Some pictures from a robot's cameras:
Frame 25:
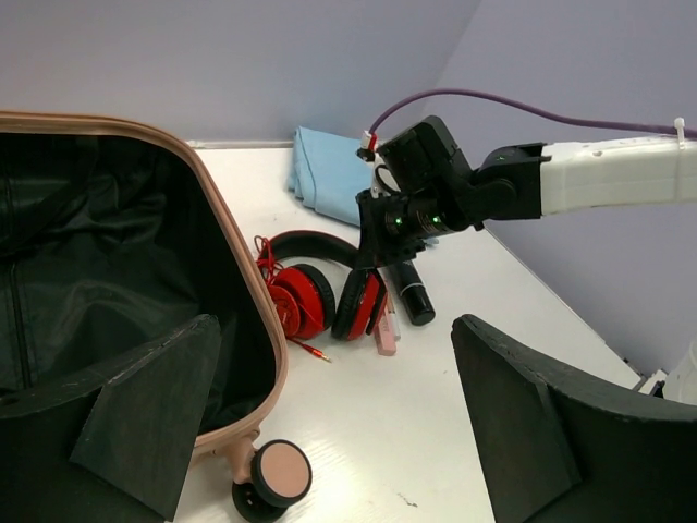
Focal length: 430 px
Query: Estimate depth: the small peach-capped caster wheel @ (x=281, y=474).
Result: About 35.4cm from the camera.
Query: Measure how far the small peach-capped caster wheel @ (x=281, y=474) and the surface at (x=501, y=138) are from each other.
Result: Somewhere around 81.1cm.
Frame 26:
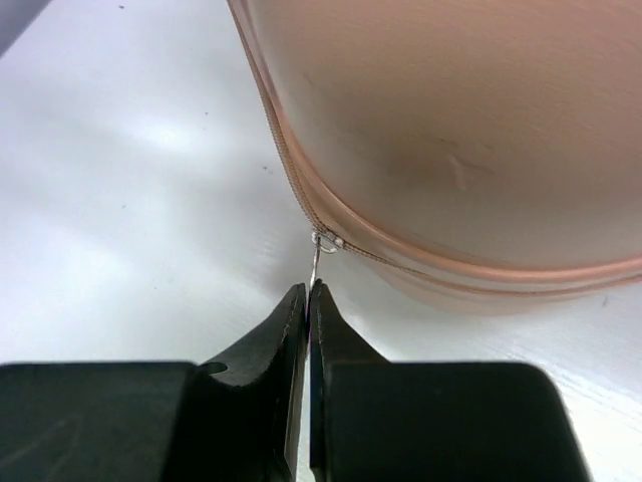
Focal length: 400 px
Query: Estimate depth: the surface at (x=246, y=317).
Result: Depth: 25.6cm.
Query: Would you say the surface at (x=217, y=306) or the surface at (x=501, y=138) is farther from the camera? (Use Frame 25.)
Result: The surface at (x=501, y=138) is further away.
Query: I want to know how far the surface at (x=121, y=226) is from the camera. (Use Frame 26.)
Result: It's 30.4cm away.
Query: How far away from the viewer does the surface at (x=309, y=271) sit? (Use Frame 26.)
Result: The surface at (x=309, y=271) sits about 25.8cm away.
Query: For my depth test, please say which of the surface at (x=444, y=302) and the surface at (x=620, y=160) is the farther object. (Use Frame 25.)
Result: It would be the surface at (x=444, y=302).
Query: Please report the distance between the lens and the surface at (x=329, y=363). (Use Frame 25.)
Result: I'd estimate 50.9cm.
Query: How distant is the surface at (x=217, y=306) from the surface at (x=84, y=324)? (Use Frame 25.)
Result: Around 12.5cm.
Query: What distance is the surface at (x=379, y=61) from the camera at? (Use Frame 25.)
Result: Maybe 86.1cm.
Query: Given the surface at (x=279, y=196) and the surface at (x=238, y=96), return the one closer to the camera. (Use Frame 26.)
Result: The closer one is the surface at (x=279, y=196).
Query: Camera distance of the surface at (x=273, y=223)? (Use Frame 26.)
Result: I'd say 27.8cm.
